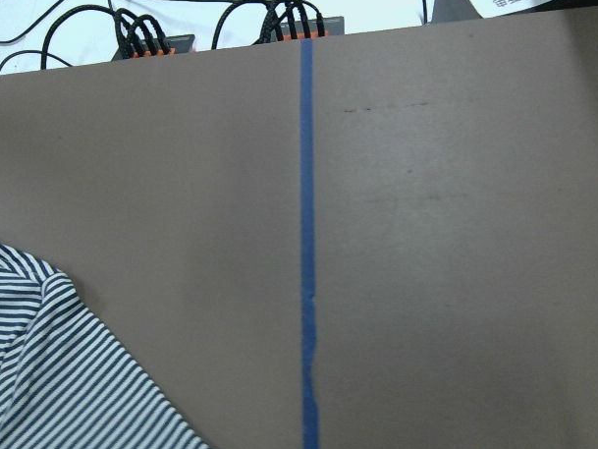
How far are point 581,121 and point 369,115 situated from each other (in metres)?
0.152

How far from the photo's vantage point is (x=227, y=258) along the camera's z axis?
0.329 metres

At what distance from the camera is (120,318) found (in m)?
0.325

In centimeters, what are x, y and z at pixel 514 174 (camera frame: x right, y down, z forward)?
(15.2, -3.5, 32.1)

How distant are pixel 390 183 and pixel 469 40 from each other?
14.4cm

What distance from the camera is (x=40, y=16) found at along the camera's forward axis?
618 mm

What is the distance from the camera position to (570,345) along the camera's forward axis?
0.902ft

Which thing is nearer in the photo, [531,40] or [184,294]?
[184,294]

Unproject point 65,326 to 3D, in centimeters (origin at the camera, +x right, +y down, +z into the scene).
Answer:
(-16.5, 7.2, 32.1)

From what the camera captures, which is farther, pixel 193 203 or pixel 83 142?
pixel 83 142

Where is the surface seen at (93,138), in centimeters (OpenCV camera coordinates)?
(-17.5, -7.4, 38.7)

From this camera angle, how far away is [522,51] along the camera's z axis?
0.357m

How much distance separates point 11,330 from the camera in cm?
33.2

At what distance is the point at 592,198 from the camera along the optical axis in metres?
0.306

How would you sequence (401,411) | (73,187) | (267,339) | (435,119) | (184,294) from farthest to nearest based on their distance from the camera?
(73,187) → (435,119) → (184,294) → (267,339) → (401,411)

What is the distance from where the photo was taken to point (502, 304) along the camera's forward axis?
290 mm

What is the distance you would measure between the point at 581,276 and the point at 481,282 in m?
0.061

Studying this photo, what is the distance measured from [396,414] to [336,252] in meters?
0.109

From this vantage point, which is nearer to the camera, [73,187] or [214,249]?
[214,249]

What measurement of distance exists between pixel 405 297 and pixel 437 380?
0.054 meters

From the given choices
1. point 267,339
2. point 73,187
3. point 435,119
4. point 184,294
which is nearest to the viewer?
point 267,339

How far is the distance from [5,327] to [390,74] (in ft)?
1.159

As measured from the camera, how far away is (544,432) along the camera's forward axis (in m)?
0.260
